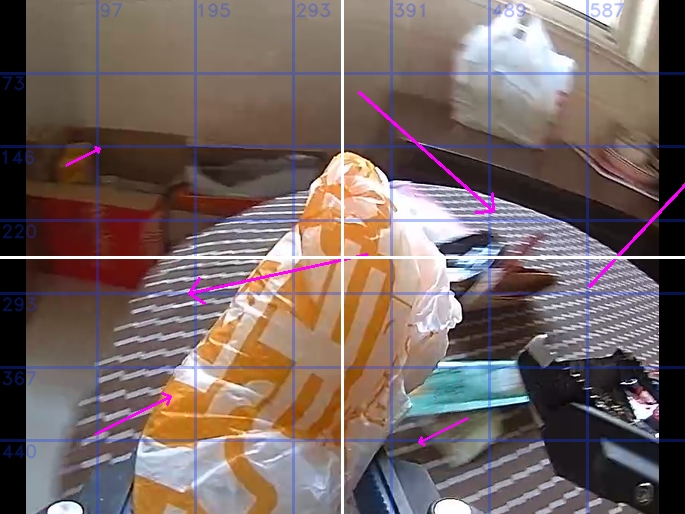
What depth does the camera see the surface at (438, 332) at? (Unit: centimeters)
11.9 centimetres or so.

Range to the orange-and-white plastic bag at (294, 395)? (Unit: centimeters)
Depth: 9.3 centimetres.

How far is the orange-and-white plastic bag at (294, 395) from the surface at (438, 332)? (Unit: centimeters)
Approximately 4.5 centimetres.

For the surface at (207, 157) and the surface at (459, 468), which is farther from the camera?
The surface at (207, 157), by depth.

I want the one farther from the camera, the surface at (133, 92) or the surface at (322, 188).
Probably the surface at (133, 92).

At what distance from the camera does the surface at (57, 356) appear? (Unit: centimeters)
Depth: 96.6 centimetres.

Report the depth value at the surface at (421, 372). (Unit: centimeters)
Estimated at 11.6 centimetres.

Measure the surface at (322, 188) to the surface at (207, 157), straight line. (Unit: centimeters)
~100.3 centimetres

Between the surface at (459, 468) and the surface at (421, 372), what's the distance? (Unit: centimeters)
Close to 11.4 centimetres.

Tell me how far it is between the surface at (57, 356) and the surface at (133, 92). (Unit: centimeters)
My estimate is 73.9 centimetres.

